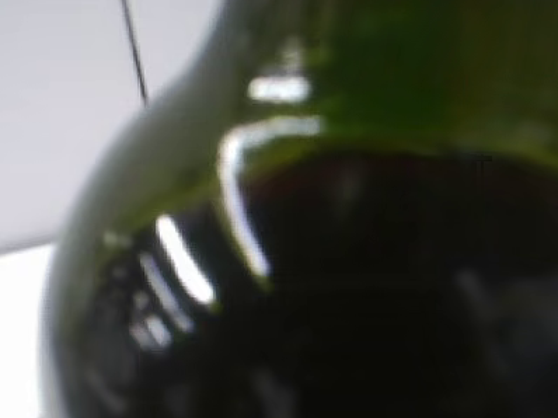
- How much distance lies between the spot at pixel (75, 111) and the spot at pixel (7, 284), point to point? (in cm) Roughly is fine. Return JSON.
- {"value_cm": 11}
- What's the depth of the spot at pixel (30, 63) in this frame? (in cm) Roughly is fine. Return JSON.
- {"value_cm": 40}
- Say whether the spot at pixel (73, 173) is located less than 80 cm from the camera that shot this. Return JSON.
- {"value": true}
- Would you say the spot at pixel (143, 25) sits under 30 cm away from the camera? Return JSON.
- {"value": false}
